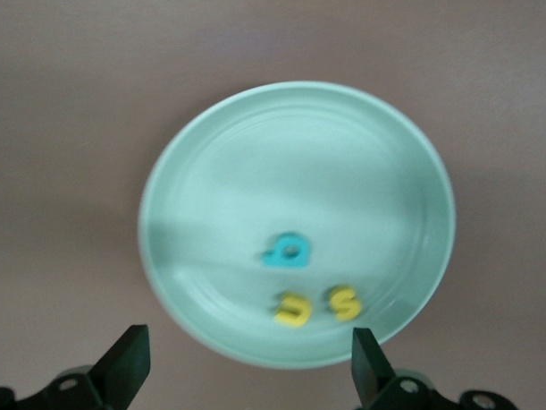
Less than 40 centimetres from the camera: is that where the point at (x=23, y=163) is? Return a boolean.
true
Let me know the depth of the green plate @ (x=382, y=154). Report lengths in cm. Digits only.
21.5
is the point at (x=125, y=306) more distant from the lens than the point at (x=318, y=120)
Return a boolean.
true
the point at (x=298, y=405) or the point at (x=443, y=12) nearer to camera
point at (x=443, y=12)
